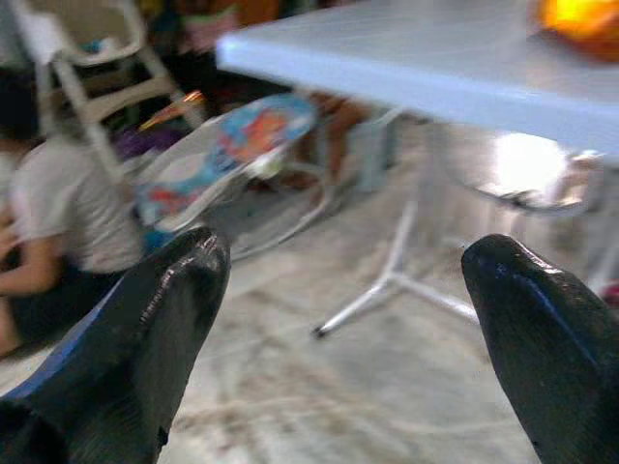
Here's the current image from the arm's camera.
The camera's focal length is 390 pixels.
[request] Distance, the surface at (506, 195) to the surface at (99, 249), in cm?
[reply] 101.4
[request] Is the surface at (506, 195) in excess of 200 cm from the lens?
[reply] nope
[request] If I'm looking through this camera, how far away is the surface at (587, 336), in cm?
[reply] 6.2
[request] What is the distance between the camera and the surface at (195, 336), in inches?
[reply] 3.3
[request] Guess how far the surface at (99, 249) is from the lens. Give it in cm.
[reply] 106.6
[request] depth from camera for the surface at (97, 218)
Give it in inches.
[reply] 40.8
